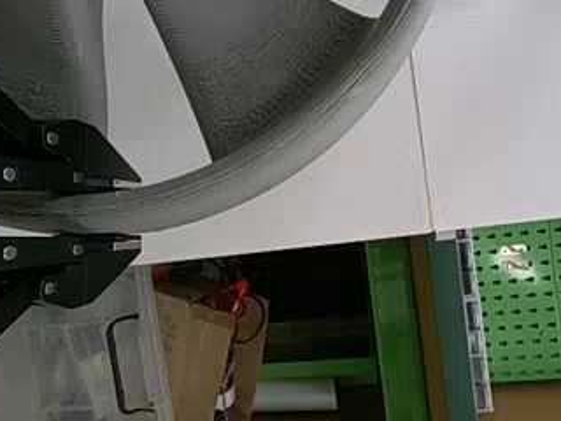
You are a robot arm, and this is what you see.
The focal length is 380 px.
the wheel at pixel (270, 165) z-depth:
0.121m
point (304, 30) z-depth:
0.142m
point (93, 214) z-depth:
0.122m
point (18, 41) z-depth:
0.145m
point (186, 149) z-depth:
0.431m
